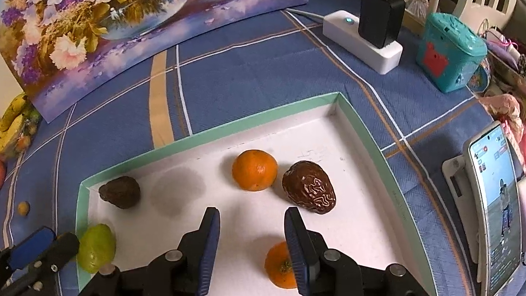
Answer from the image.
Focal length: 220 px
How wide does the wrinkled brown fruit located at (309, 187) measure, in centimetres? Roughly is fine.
5 centimetres

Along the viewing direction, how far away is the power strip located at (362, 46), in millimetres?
231 millimetres

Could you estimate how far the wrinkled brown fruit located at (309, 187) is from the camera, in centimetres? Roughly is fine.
16 centimetres

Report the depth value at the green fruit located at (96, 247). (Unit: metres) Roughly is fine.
0.16 metres

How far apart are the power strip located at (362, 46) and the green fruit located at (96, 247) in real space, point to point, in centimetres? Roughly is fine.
37 centimetres

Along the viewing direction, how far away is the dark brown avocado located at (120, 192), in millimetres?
187 millimetres

